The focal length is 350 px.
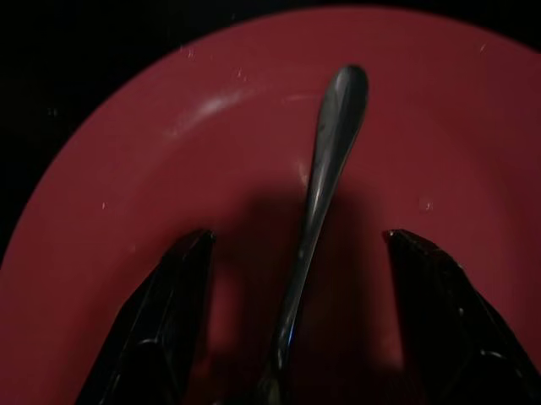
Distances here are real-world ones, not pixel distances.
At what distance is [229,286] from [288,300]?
0.021 m

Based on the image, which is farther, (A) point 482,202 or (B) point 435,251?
(A) point 482,202

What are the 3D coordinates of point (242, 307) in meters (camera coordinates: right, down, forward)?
(-0.009, 0.034, 0.107)

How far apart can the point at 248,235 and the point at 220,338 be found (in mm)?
34

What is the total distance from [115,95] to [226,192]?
0.063 meters

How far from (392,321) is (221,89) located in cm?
10.9

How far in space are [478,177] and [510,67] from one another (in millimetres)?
37

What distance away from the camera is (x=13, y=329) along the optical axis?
10.7 centimetres

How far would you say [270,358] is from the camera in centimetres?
9.2

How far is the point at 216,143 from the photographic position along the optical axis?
5.44 inches

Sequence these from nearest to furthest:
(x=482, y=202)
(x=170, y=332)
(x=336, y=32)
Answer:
(x=170, y=332) < (x=482, y=202) < (x=336, y=32)

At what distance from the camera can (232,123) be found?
0.141m

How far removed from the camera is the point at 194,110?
144 millimetres

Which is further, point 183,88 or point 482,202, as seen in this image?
point 183,88

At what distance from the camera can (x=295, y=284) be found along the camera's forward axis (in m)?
0.102

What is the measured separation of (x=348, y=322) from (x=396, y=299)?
0.63 inches

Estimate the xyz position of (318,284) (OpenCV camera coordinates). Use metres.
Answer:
(0.014, 0.027, 0.107)

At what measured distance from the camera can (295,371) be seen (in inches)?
3.72

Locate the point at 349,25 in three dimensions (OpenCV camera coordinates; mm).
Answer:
(30, -66, 131)

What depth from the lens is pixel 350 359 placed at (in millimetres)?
95

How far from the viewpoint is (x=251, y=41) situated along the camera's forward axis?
0.141 m

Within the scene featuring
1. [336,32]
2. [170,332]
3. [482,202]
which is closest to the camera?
[170,332]

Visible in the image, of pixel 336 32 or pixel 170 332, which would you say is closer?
pixel 170 332
